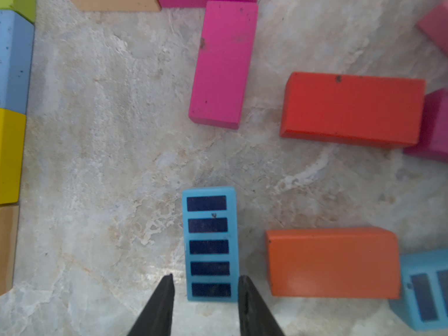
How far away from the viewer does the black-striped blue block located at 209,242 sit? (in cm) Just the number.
10.5
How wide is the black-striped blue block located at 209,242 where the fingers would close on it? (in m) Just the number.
0.028
